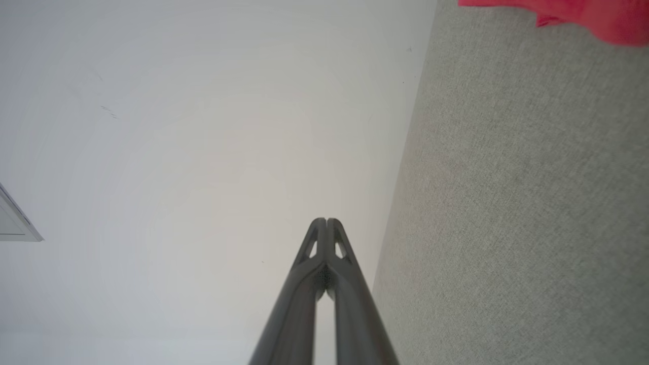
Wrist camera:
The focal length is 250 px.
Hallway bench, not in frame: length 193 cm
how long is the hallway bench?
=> 193 cm
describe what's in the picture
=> A dark two-fingered gripper points at a tilted view of a grey fabric surface with red cloth at the top right, beside a plain pale wall with a bit of a frame at the left edge.
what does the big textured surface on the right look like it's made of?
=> woven fabric
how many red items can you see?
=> one
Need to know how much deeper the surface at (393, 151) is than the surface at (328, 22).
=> 8.8 cm.
